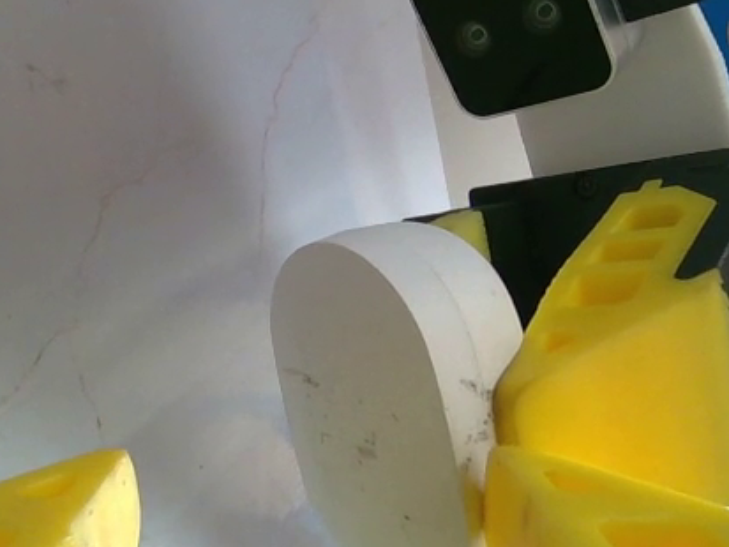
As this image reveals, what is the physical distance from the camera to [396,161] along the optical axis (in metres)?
0.510

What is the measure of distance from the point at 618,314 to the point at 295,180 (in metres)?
0.277

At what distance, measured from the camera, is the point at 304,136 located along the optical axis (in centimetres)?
37.9

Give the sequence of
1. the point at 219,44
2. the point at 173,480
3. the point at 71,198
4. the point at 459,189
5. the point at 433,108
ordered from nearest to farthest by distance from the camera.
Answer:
the point at 71,198, the point at 173,480, the point at 219,44, the point at 433,108, the point at 459,189

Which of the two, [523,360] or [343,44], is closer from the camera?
[523,360]

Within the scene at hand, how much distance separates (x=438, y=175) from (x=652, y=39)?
0.441 meters

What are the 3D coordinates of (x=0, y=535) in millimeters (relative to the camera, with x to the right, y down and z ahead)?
(-37, 27, 69)

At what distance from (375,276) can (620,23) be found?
98mm

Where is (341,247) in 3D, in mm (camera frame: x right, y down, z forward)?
(-4, -4, 101)

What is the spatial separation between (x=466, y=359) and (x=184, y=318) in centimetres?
19.6

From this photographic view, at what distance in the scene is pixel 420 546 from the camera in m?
0.104

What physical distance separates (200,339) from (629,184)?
0.182m

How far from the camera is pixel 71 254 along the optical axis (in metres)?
0.221

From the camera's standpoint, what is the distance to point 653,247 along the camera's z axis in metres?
0.122

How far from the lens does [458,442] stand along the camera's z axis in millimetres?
95

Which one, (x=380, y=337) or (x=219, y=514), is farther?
(x=219, y=514)

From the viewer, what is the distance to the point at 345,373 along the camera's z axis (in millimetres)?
105

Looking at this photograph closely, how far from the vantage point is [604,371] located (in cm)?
10.2

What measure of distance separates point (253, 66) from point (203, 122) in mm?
57

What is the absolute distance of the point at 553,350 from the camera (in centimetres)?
10.6

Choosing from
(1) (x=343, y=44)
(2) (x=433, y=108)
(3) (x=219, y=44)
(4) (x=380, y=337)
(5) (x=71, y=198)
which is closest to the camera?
(4) (x=380, y=337)

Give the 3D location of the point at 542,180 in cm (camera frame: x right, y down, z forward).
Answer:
(4.4, -2.3, 17.7)
